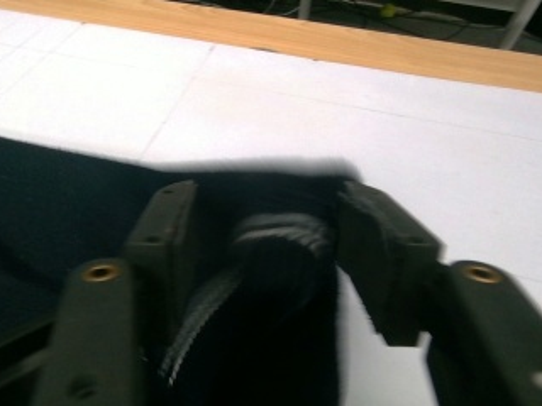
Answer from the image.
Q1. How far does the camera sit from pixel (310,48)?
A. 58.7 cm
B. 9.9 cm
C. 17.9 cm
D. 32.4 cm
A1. D.

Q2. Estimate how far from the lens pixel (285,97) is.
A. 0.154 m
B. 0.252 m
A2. B.

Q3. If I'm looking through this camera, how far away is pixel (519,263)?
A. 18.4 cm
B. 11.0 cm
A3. A.

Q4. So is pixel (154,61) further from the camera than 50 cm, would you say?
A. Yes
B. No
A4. B.

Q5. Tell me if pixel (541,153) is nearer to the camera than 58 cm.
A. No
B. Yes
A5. B.

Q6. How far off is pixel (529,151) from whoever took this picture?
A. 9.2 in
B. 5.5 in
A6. A.

